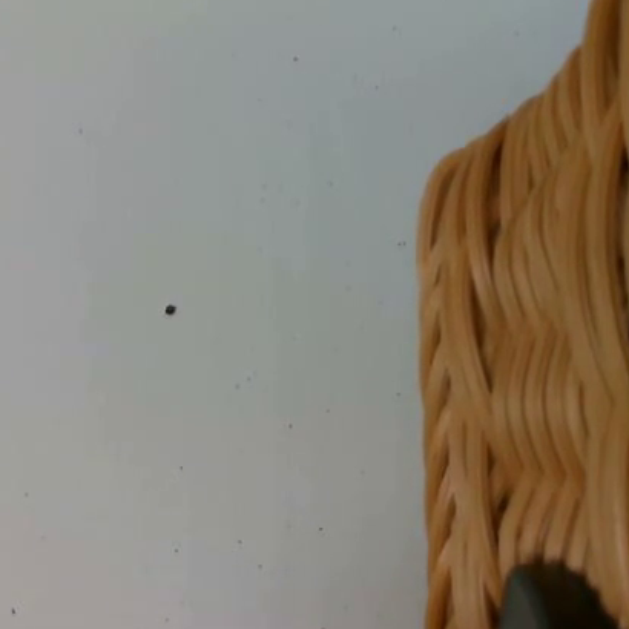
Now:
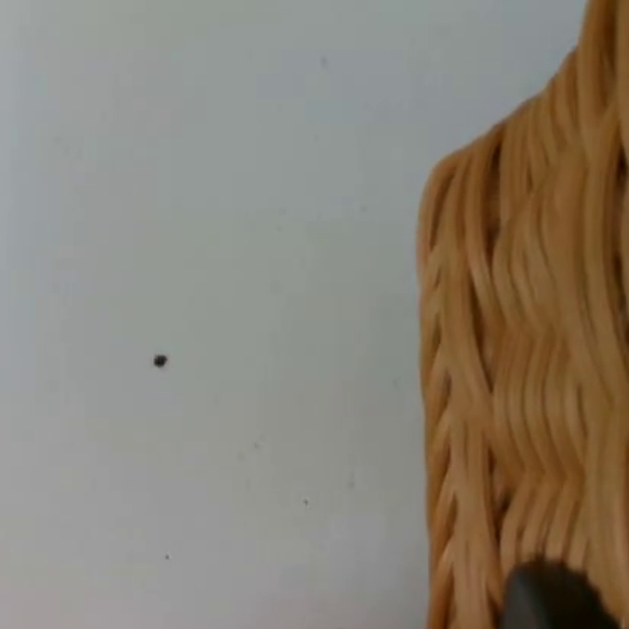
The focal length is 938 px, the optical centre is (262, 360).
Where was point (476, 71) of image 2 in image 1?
[421, 49]
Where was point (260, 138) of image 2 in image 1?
[238, 112]
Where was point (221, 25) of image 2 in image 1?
[203, 16]
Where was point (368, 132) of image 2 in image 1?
[330, 104]
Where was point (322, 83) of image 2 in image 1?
[290, 63]
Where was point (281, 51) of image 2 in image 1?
[254, 37]
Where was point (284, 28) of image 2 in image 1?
[256, 17]
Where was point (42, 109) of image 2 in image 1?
[56, 91]
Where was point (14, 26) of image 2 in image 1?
[31, 22]
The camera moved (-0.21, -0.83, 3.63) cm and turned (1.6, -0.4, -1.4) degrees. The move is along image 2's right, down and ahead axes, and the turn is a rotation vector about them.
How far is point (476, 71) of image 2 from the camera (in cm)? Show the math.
Same point in image 1: (421, 49)
Lens distortion: small
Corrected for the turn = (421, 49) rotated by (-1.6, 0.4, 1.4) degrees = (434, 81)
Shift in x = 434 - 476 = -42 px
Pixels from centre = 434 - 262 = 172 px
Depth = (focal length * move right - pixels from centre * move ahead) / shift = (938 * (-0.21) - 172 * 3.63) / (-42) = (-196.98 - 624.36) / (-42) = -821.34 / (-42) = 19.6 cm
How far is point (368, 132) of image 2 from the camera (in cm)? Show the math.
Same point in image 1: (330, 104)
Lens distortion: small
Corrected for the turn = (330, 104) rotated by (-1.6, 0.4, 1.4) degrees = (342, 134)
Shift in x = 342 - 368 = -26 px
Pixels from centre = 342 - 262 = 80 px
Depth = (focal length * move right - pixels from centre * move ahead) / shift = (938 * (-0.21) - 80 * 3.63) / (-26) = (-196.98 - 290.4) / (-26) = -487.38 / (-26) = 18.7 cm
